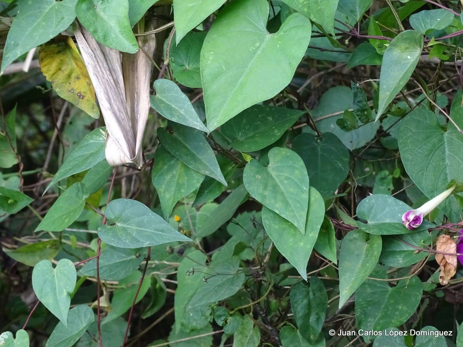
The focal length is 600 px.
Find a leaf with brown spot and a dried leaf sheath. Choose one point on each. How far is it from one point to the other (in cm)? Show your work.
Leaf with brown spot: pixel (69, 75), depth ≈ 60.9 cm
Dried leaf sheath: pixel (119, 94), depth ≈ 57.1 cm
Offset in the image plane ≈ 6.3 cm
Depth offset = 60.9 − 57.1 = 3.8 cm
Total distance = √(offset in the image plane² + depth offset²) = √(6.3² + 3.8²) = 7.4 cm
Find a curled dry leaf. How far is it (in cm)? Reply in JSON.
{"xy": [446, 258], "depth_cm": 54.9}
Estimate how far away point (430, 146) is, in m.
0.59
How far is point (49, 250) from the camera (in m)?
0.80
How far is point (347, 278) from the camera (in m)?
0.53
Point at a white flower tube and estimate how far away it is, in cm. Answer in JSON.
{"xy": [424, 210], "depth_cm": 53.4}
